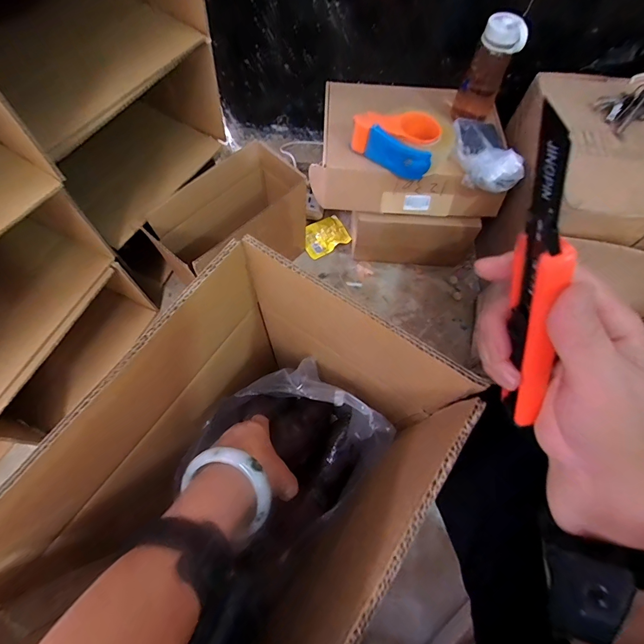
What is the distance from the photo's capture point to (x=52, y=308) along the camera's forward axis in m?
0.59

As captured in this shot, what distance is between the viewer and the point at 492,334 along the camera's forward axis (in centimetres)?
20.7

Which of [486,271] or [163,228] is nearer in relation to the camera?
[486,271]

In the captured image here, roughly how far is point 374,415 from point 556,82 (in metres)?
0.68

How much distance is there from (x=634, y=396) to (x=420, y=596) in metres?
0.61

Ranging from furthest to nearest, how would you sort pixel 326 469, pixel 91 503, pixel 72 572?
pixel 326 469
pixel 72 572
pixel 91 503

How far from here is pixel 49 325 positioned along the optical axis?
58.2 centimetres

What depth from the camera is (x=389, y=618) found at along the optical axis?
1.972 feet

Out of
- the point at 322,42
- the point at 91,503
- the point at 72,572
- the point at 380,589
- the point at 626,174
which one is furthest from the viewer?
the point at 322,42

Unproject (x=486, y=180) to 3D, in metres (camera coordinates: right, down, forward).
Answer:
(0.294, -0.252, 0.638)

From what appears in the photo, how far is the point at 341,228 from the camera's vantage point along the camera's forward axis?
87.7 cm

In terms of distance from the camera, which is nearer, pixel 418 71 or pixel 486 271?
pixel 486 271

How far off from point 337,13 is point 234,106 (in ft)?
0.99

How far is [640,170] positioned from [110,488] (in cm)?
86.5

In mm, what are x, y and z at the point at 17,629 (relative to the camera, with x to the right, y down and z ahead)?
(-216, 219, 254)

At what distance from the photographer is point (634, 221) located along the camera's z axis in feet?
1.85

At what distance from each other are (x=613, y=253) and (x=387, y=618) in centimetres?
72.5

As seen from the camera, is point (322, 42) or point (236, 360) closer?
point (236, 360)

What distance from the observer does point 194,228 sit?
69.8cm

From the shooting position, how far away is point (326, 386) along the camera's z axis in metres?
0.36

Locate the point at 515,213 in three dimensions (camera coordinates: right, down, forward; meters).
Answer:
(0.391, -0.219, 0.724)

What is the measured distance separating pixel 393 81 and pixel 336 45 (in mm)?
145

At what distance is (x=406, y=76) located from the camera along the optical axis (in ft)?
2.54
